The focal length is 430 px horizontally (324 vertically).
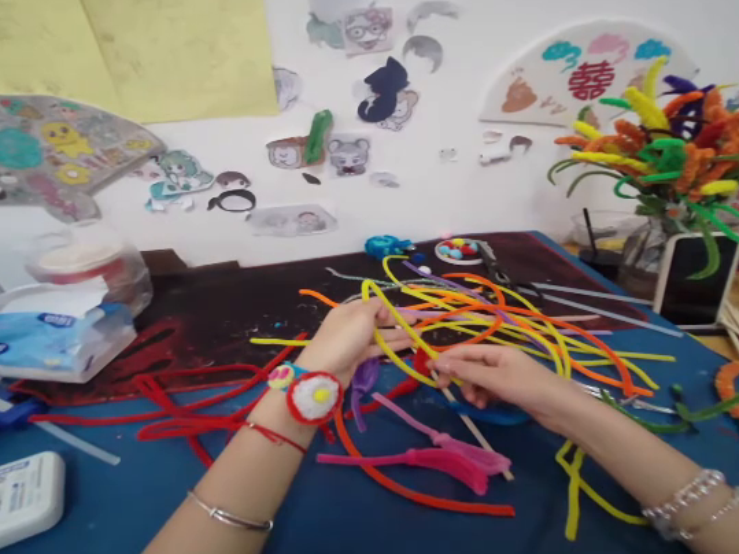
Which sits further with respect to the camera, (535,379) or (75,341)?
(75,341)

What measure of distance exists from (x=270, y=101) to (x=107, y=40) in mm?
201

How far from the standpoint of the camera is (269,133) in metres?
0.57

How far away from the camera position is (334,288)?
2.042ft

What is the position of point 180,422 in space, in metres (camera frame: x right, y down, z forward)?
(-0.178, 0.176, 0.425)

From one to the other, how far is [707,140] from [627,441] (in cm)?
34.8

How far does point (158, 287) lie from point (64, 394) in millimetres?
224

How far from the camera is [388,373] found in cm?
47.7

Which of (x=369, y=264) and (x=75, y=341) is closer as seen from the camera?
(x=75, y=341)

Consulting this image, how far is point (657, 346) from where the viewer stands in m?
0.51

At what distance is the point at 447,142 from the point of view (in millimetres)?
632

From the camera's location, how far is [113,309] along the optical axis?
483 millimetres

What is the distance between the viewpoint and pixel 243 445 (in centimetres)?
29.1

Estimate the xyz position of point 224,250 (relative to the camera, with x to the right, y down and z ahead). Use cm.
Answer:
(-23.8, -5.9, 69.8)

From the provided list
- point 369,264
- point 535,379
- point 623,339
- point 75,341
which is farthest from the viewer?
point 369,264

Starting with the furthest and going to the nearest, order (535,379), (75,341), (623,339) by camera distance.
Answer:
(623,339), (75,341), (535,379)

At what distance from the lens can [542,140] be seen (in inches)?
25.68

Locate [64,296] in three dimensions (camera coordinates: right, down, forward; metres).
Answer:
(-0.326, 0.027, 0.456)

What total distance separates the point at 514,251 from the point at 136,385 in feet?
1.83

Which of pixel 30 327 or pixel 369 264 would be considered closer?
pixel 30 327

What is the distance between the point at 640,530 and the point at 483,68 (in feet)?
2.12

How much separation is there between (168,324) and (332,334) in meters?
0.31

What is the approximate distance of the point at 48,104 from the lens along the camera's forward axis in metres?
0.49
